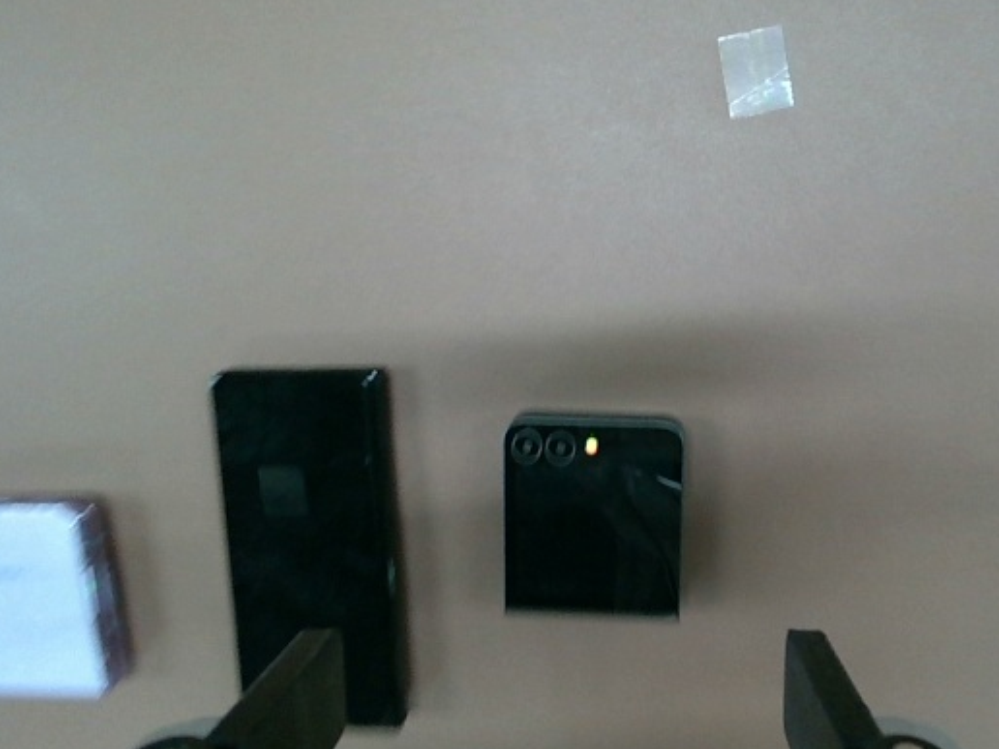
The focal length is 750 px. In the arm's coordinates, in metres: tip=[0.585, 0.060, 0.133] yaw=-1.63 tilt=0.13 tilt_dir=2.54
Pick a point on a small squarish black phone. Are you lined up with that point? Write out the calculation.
Small squarish black phone: pixel (593, 513)
Going straight down, the gripper lands at: (607, 461)
Error right in the image ≈ -0.006 m
Error up in the image ≈ -0.021 m
Image right, in the arm's axes = (cos(yaw), sin(yaw)) = (cos(-1.63), sin(-1.63)) = (-0.059, -0.998)
Image up, in the arm's axes = (-sin(yaw), cos(yaw)) = (0.998, -0.059)
Move = error right · image right + error up · image up = -0.006 · (-0.059, -0.998) + (-0.021) · (0.998, -0.059) = (-0.021, 0.007) m
New position = tip + move = (0.585, 0.060) + (-0.021, 0.007) = (0.564, 0.067) m
Length of the move = √((-0.021)² + 0.007²) = 0.022 m
Lined up (within 0.02 m)? 0.022 ≥ 0.02, so no
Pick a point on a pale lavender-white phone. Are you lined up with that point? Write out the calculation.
Pale lavender-white phone: pixel (49, 597)
Going straight down, the gripper lands at: (607, 461)
Error right in the image ≈ -0.242 m
Error up in the image ≈ -0.063 m
Image right, in the arm's axes = (cos(yaw), sin(yaw)) = (cos(-1.63), sin(-1.63)) = (-0.059, -0.998)
Image up, in the arm's axes = (-sin(yaw), cos(yaw)) = (0.998, -0.059)
Move = error right · image right + error up · image up = -0.242 · (-0.059, -0.998) + (-0.063) · (0.998, -0.059) = (-0.049, 0.245) m
New position = tip + move = (0.585, 0.060) + (-0.049, 0.245) = (0.536, 0.305) m
Length of the move = √((-0.049)² + 0.245²) = 0.250 m
Lined up (within 0.02 m)? 0.250 ≥ 0.02, so no
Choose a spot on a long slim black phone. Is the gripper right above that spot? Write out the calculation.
Long slim black phone: pixel (308, 539)
Going straight down, the gripper lands at: (607, 461)
Error right in the image ≈ -0.126 m
Error up in the image ≈ -0.038 m
Image right, in the arm's axes = (cos(yaw), sin(yaw)) = (cos(-1.63), sin(-1.63)) = (-0.059, -0.998)
Image up, in the arm's axes = (-sin(yaw), cos(yaw)) = (0.998, -0.059)
Move = error right · image right + error up · image up = -0.126 · (-0.059, -0.998) + (-0.038) · (0.998, -0.059) = (-0.030, 0.128) m
New position = tip + move = (0.585, 0.060) + (-0.030, 0.128) = (0.555, 0.188) m
Length of the move = √((-0.030)² + 0.128²) = 0.131 m
Lined up (within 0.02 m)? 0.131 ≥ 0.02, so no
